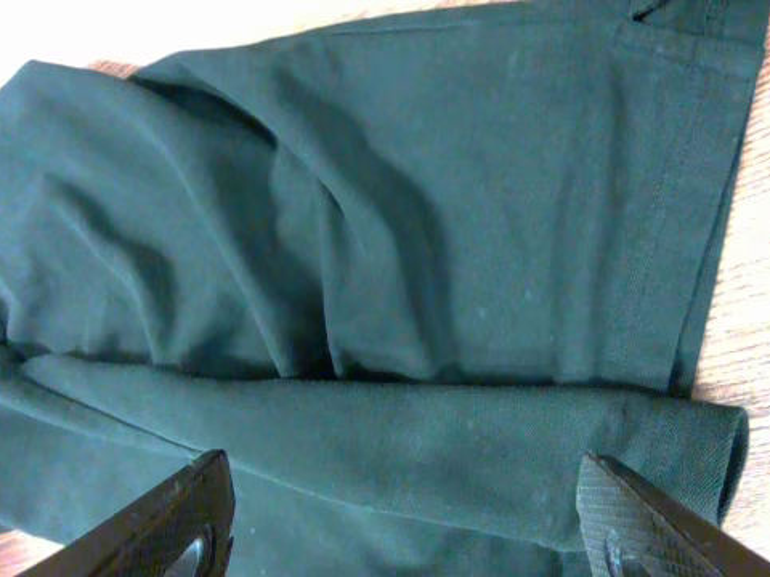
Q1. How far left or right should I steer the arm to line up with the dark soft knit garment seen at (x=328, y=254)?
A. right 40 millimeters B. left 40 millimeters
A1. B

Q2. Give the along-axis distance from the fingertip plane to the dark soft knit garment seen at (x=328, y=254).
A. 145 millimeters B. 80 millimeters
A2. A

